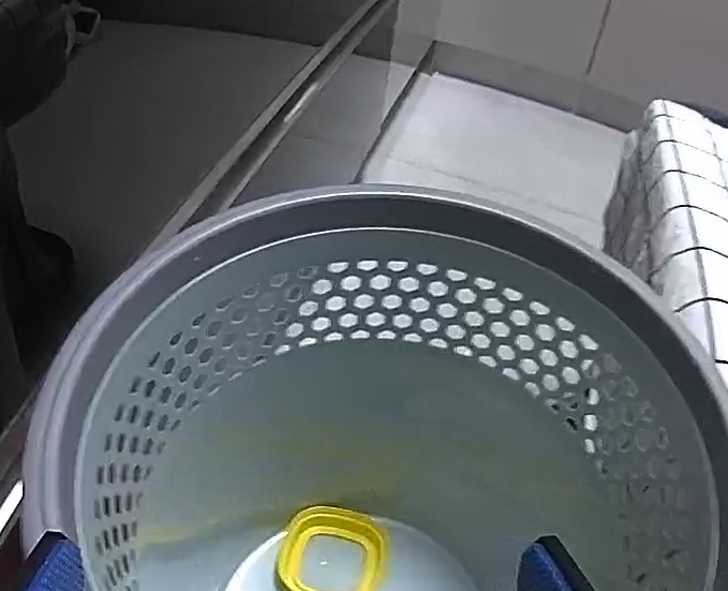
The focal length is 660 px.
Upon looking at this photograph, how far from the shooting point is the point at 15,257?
244 mm

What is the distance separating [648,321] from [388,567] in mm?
262

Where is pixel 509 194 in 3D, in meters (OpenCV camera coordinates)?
(0.263, -0.183, 1.156)

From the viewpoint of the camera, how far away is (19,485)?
278mm

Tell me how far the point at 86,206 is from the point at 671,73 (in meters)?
1.363

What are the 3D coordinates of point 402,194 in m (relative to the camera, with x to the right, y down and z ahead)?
(0.018, -0.047, 0.302)

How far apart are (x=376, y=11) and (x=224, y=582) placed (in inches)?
26.21

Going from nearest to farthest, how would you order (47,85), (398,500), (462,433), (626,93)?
(47,85) < (462,433) < (398,500) < (626,93)

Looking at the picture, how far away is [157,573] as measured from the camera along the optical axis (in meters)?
0.282

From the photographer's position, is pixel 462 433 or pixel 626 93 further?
pixel 626 93

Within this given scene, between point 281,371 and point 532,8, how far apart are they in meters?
1.236

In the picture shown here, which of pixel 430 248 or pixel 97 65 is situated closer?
pixel 97 65

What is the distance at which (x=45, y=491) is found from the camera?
7.02 inches

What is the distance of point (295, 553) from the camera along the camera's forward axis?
426 millimetres

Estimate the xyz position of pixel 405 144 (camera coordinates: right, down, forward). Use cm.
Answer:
(8.1, -28.6, 122.1)

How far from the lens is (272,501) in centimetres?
41.1

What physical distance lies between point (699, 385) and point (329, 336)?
18.6cm

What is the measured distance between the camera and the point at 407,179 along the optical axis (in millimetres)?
1141

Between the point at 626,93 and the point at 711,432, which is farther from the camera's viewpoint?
the point at 626,93

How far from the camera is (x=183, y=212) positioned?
0.401 metres

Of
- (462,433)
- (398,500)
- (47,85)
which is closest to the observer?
(47,85)

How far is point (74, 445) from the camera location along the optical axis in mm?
204

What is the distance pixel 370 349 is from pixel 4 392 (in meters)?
0.188
